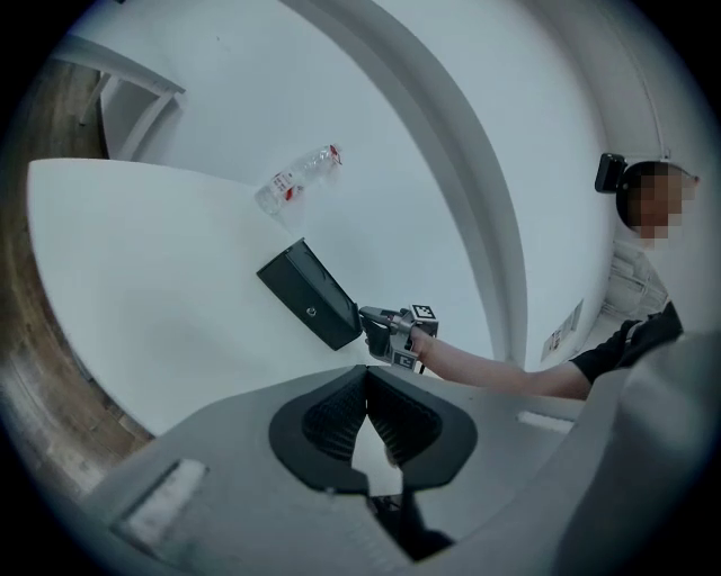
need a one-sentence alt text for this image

Fisheye view past a gripper's black fingers of a person using a handheld gripper at a dark box on a white table, with a clear plastic bottle nearby.

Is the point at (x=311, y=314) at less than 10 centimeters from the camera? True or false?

false

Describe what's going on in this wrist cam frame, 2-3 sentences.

A person in a dark short-sleeved top is reaching over a white table with a handheld gripper that carries black-and-white markers, its tip at the end of a dark box. A clear plastic bottle with red on its label and cap lies on its side on the table. The camera's own black ribbed gripper fingers are in the foreground, and the person's face is pixelated.

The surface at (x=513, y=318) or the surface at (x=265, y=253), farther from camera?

the surface at (x=513, y=318)

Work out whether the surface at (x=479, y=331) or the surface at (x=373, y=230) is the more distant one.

the surface at (x=479, y=331)

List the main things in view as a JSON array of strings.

["dark box", "clear plastic bottle", "white table", "handheld gripper with black-and-white markers", "person's arm", "person with pixelated face", "black gripper fingers", "wood-look floor"]

